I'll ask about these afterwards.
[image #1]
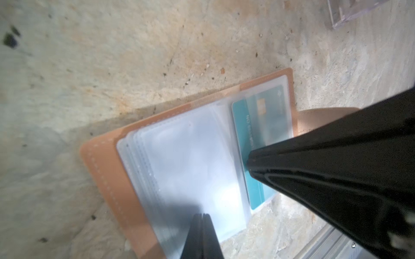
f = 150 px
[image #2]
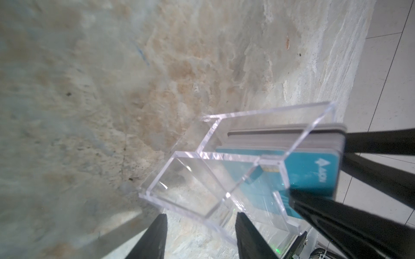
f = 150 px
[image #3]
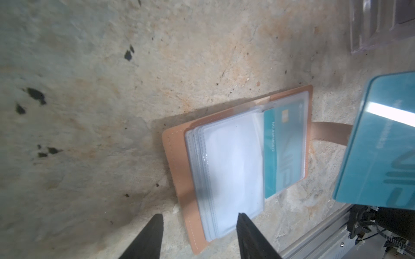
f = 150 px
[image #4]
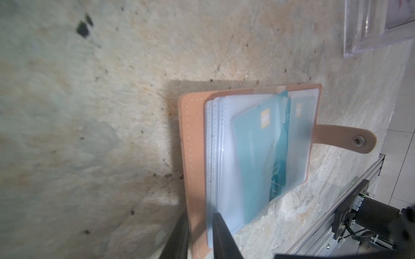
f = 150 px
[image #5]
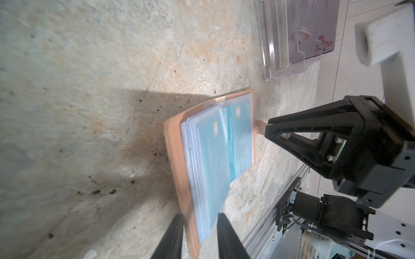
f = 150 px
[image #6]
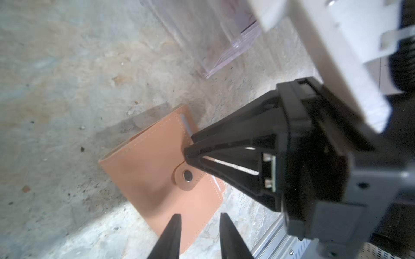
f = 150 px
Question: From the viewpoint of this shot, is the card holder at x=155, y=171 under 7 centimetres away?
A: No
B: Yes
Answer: A: No

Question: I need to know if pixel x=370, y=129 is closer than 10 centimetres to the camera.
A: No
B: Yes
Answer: B: Yes

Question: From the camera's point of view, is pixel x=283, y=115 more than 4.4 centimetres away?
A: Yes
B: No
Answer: A: Yes

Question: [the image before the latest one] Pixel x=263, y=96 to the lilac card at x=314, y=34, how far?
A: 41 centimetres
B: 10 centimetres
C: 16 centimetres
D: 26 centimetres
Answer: B: 10 centimetres

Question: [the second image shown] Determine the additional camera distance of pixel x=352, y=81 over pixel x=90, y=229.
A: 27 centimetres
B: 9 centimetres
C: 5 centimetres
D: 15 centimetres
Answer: A: 27 centimetres

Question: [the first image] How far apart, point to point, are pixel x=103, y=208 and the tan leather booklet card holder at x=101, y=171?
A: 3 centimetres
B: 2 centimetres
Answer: B: 2 centimetres

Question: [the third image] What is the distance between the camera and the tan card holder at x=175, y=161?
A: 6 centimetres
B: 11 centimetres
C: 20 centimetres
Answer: B: 11 centimetres

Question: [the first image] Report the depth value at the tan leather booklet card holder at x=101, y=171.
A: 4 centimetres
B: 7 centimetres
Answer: B: 7 centimetres

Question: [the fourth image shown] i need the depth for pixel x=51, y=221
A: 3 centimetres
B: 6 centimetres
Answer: B: 6 centimetres

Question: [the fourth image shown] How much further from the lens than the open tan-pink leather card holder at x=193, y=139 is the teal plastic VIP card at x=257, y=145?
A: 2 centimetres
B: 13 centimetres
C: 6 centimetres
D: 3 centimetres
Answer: D: 3 centimetres

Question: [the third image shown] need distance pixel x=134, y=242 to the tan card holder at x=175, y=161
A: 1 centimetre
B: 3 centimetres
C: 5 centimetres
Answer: C: 5 centimetres

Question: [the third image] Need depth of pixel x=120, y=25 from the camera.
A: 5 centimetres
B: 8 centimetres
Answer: B: 8 centimetres

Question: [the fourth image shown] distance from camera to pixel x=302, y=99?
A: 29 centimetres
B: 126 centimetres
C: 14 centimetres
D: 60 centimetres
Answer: C: 14 centimetres

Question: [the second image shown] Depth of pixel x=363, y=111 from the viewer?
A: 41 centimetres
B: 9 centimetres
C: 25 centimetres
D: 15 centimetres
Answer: A: 41 centimetres

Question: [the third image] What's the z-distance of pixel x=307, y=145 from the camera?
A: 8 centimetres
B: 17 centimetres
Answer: B: 17 centimetres

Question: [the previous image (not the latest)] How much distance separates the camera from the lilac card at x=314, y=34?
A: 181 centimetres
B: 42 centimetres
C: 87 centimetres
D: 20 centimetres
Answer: D: 20 centimetres

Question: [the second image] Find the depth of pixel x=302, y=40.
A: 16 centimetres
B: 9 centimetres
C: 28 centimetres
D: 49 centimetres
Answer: A: 16 centimetres

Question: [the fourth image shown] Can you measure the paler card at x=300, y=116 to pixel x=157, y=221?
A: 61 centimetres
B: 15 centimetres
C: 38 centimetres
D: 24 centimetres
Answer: B: 15 centimetres

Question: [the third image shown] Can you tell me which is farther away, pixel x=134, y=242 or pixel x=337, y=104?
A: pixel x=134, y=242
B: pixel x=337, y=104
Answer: B: pixel x=337, y=104

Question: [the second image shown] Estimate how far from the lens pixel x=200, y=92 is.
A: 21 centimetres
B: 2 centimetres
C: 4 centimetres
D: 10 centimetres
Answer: D: 10 centimetres

